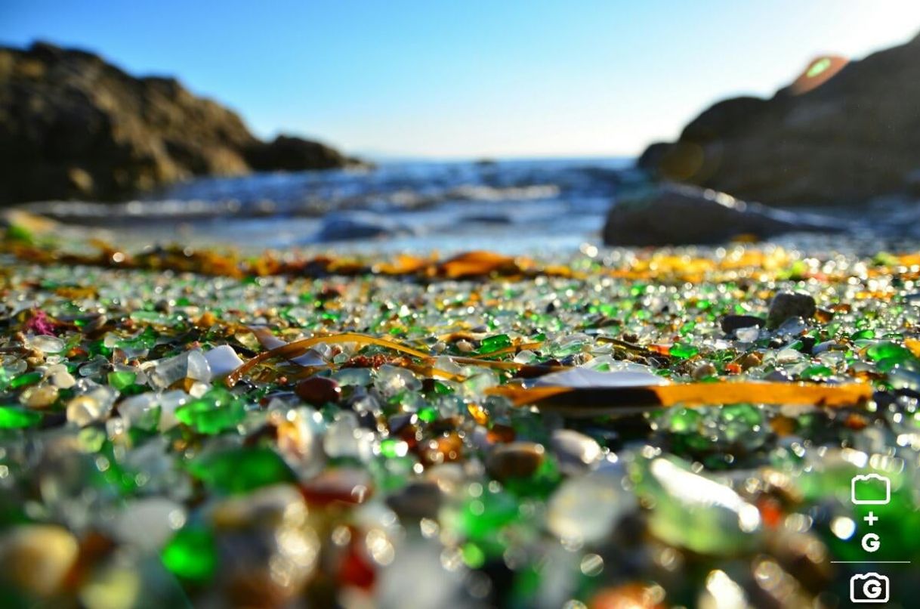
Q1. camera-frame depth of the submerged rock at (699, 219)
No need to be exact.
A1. 96 in.

